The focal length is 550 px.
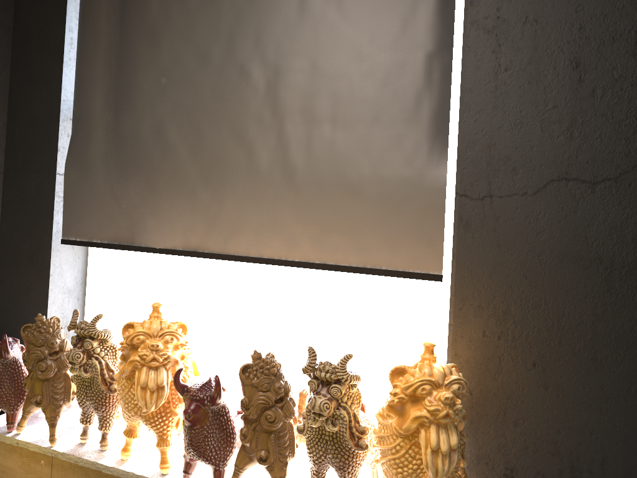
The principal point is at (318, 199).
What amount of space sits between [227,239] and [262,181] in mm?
352

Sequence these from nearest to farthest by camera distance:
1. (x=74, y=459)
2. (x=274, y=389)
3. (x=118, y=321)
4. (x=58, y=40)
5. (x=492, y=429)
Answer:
(x=274, y=389), (x=492, y=429), (x=74, y=459), (x=58, y=40), (x=118, y=321)

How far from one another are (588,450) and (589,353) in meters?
0.33

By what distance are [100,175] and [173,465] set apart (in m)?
1.61

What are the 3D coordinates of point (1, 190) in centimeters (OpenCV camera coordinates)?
(-194, -5, 336)

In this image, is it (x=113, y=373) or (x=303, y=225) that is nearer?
(x=113, y=373)

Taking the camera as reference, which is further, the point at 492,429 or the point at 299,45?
the point at 299,45

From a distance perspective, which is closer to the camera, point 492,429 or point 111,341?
point 492,429

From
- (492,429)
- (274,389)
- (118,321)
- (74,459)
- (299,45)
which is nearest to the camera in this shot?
(274,389)

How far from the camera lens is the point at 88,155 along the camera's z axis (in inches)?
122

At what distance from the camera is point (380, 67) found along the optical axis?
2479mm

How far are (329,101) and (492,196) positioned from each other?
0.90m

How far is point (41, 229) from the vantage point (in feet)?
10.6

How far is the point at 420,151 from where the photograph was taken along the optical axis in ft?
7.84

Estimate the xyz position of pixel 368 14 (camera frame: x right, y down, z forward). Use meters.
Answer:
(0.23, -0.84, 2.51)

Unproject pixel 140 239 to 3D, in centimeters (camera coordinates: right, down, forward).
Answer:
(-95, 22, 295)

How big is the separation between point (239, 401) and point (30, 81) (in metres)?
2.25

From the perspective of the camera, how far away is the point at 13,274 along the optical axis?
330 centimetres

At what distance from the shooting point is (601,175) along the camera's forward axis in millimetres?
1925

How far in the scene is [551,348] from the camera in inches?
77.3

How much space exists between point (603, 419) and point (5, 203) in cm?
332

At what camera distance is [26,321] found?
325cm

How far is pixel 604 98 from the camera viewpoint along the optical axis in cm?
193
